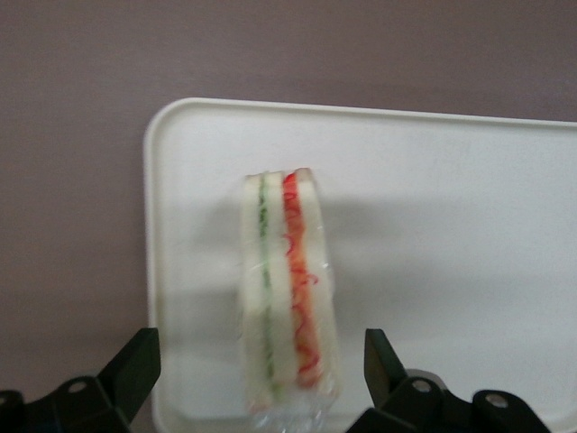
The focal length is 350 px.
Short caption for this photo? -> Wrapped sandwich on a white tray
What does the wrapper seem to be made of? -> It seems to be made of clear plastic film.
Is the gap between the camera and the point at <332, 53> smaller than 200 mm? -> No.
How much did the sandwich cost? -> Can't tell from the photo.
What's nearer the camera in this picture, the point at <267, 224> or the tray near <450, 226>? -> The point at <267, 224>.
